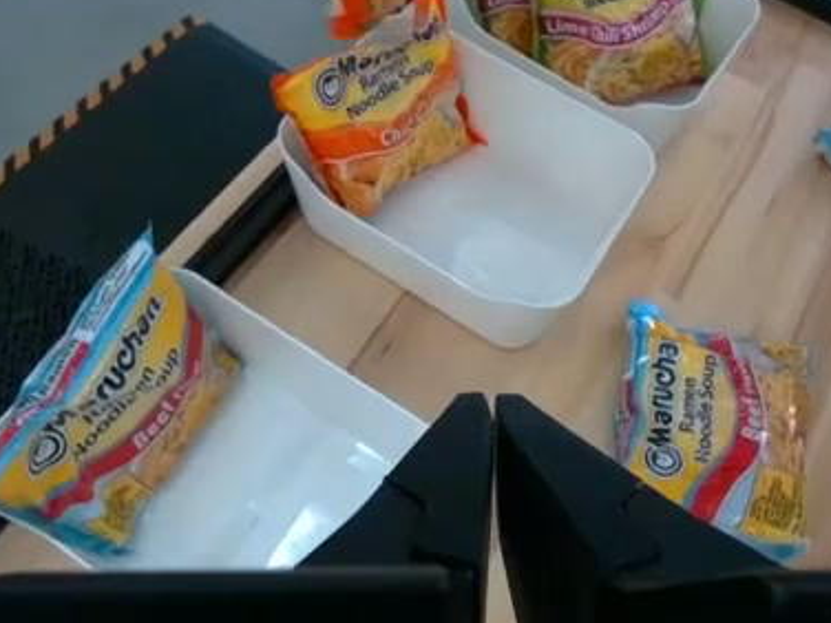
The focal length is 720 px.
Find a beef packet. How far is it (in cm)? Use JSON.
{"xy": [714, 394], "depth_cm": 41.2}
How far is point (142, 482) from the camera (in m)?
0.367
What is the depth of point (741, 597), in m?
0.039
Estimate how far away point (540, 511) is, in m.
0.077
